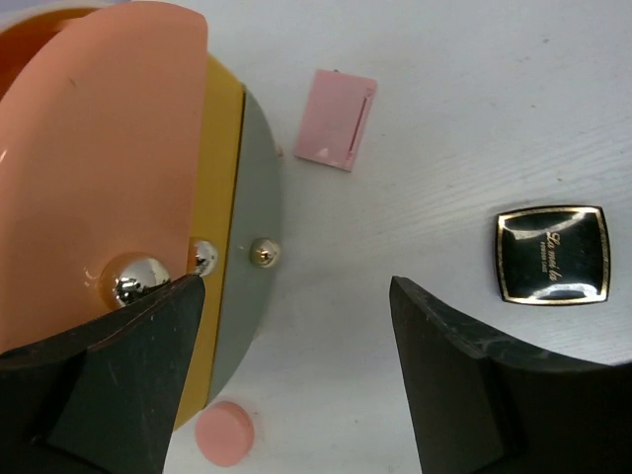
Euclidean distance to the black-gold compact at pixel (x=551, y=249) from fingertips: 7.7 in
